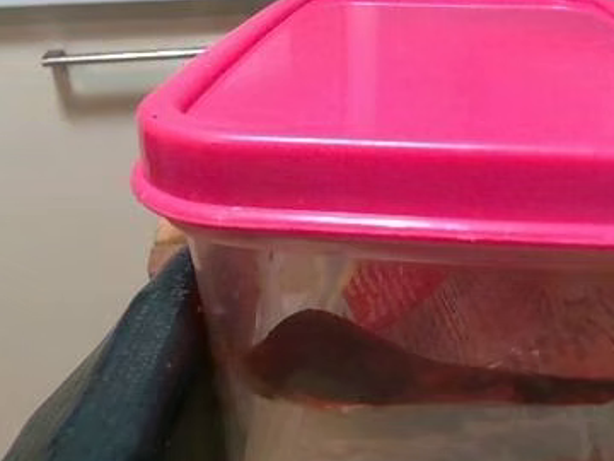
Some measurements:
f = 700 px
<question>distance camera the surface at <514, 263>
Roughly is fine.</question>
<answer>Approximately 2 inches</answer>
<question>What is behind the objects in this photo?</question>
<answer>A plain beige surface with a metal bar handle on it.</answer>
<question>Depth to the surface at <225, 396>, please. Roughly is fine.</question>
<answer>Approximately 3 inches</answer>
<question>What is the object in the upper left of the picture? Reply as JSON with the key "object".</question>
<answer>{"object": "metal bar handle"}</answer>
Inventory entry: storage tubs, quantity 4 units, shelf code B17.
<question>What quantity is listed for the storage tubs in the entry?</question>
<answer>4 units</answer>
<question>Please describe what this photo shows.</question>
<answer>A close-up view shows a clear plastic container with a bright pink lid, with something dark and spoon-shaped visible inside it. A dark object, possibly part of the gripper, is at the lower left. Behind them is a beige surface with a metal bar handle.</answer>
